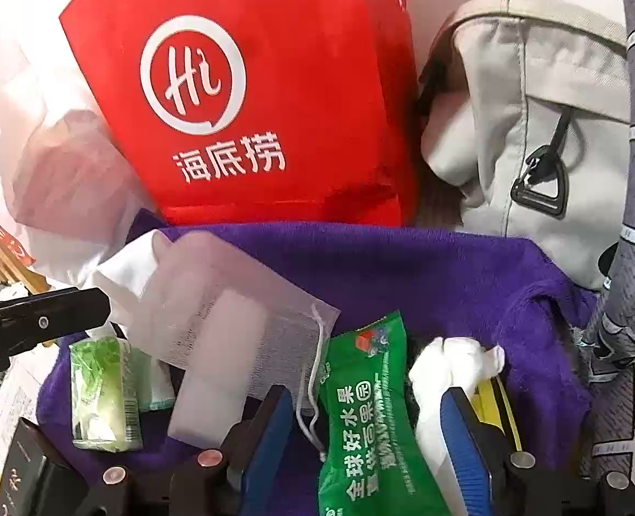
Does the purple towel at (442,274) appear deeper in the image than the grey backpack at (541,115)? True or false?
true
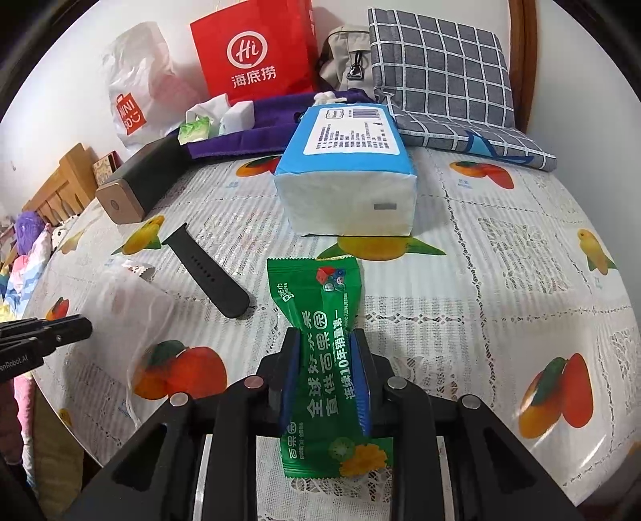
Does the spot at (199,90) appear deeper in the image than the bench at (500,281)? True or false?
true
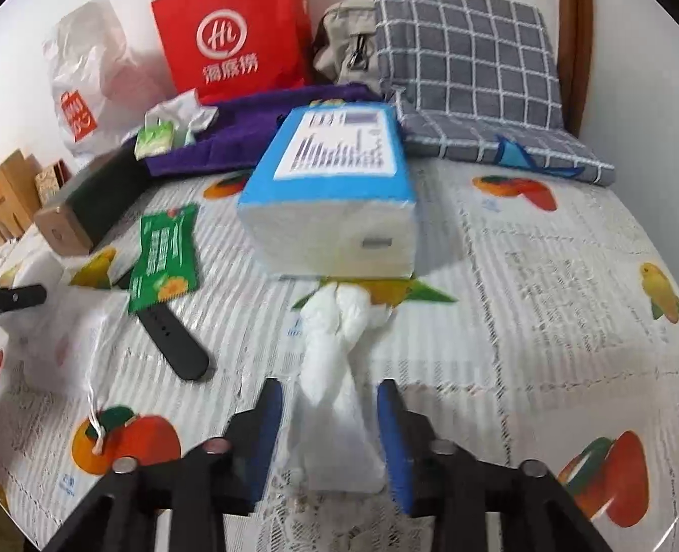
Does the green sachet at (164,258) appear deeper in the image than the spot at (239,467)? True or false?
true
